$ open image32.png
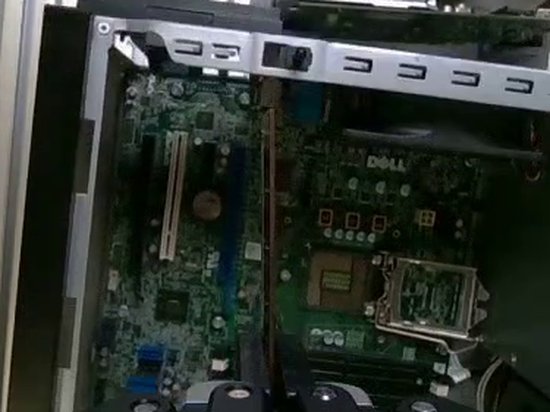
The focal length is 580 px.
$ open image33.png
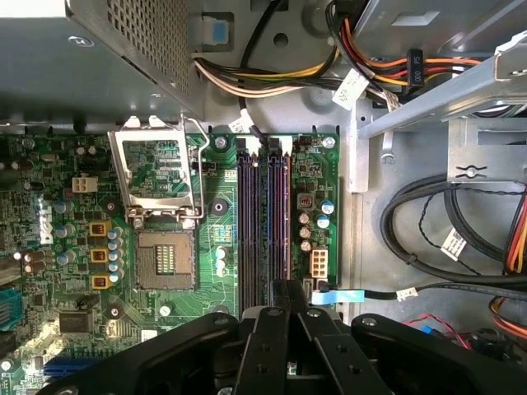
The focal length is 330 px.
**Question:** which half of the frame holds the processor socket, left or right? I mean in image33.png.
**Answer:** left

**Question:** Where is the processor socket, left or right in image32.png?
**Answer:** right

